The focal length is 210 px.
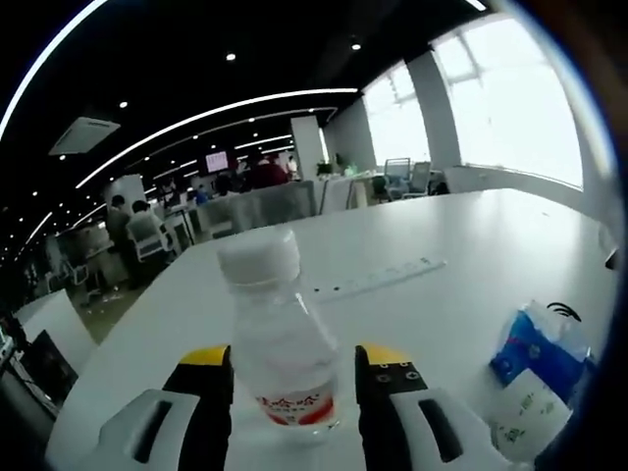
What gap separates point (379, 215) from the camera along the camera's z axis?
2.357ft

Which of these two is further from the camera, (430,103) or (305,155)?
(305,155)

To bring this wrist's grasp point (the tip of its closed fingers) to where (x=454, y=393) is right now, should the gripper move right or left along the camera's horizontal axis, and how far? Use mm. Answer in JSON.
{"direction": "right", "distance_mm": 147}

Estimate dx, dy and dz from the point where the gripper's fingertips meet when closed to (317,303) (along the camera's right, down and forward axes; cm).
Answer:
(2.2, 3.8, 19.8)

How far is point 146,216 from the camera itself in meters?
2.19

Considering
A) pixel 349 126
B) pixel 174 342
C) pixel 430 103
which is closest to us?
pixel 174 342

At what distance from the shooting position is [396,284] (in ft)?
1.05

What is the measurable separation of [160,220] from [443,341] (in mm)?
3034

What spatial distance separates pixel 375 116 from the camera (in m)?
3.57

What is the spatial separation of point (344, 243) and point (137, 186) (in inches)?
180.03

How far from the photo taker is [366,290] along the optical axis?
32.6cm

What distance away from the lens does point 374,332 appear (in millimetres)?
239

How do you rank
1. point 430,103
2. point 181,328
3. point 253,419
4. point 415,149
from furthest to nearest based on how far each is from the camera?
point 415,149 → point 430,103 → point 181,328 → point 253,419

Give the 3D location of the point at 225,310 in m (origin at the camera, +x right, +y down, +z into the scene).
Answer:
(-0.145, 0.114, 0.349)

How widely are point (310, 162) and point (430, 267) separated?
4.97m

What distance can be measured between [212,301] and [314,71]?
4264mm

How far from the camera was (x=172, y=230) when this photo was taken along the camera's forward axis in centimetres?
238.6

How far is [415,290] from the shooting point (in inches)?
11.47

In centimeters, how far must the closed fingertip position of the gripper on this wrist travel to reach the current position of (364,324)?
16.4

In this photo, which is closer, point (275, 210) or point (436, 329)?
point (436, 329)

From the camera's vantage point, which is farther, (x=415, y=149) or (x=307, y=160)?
(x=307, y=160)

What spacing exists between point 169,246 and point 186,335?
260.7 centimetres

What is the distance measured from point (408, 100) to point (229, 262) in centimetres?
392.7

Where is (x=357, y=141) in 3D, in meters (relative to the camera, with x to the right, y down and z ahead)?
(1.292, -2.601, 4.505)

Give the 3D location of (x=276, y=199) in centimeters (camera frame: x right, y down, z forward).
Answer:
(-14.5, -24.4, 102.5)

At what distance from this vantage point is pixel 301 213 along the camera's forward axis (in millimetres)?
1012

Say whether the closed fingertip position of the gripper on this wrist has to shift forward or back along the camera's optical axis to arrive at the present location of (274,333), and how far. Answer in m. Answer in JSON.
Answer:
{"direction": "back", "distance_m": 0.047}
